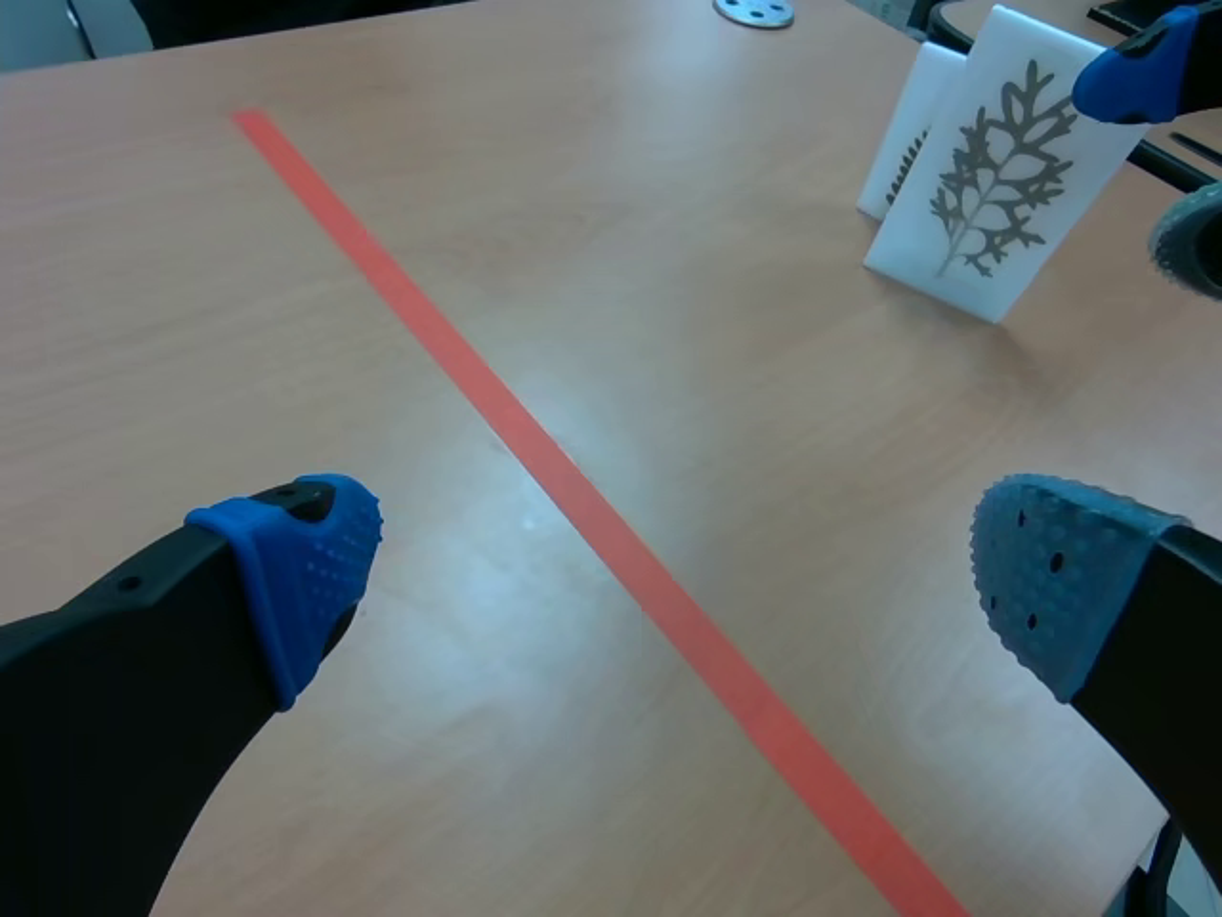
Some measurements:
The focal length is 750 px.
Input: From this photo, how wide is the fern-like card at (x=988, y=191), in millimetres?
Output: Around 83 mm
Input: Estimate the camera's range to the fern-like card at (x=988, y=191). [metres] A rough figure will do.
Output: Around 0.40 m
